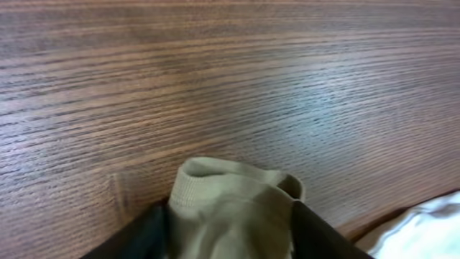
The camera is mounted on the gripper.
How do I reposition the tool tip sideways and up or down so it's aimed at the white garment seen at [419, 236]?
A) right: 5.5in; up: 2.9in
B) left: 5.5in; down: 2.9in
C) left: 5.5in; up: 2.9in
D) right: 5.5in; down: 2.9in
D
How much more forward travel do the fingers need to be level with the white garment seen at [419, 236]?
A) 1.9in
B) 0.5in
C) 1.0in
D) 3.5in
A
